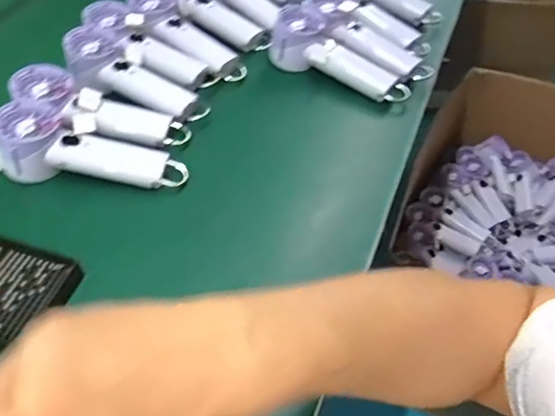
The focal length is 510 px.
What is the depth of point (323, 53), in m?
0.649
